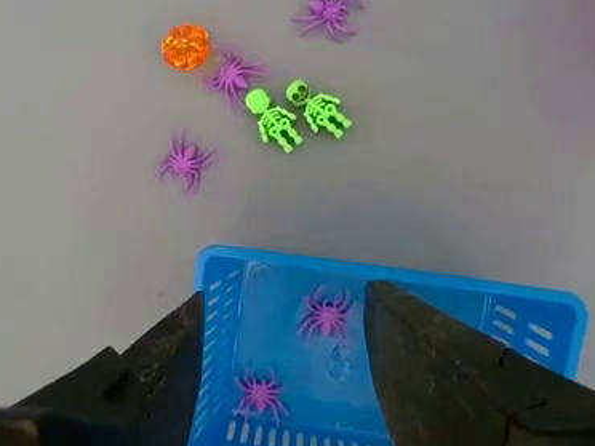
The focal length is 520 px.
Is the camera more than 20 cm away from the surface at (263, 240)?
A) Yes
B) No
Answer:
A
how far apart the surface at (375, 2) and the surface at (447, 270)
A) 3.9 cm
B) 13.6 cm
C) 7.3 cm
D) 2.1 cm
Answer:
B
Let me know the depth of the surface at (288, 322).
A) 17.1 cm
B) 27.0 cm
Answer:
B
Tell me how far it is between the surface at (74, 333) and the surface at (288, 322).
A) 20.7 cm
B) 11.8 cm
Answer:
B
Distance of the surface at (447, 270) from the lens?
A) 12.4 cm
B) 5.7 cm
C) 27.0 cm
Answer:
C
Camera-to-surface at (451, 302) range?
A) 26.9 cm
B) 13.0 cm
C) 18.7 cm
Answer:
A
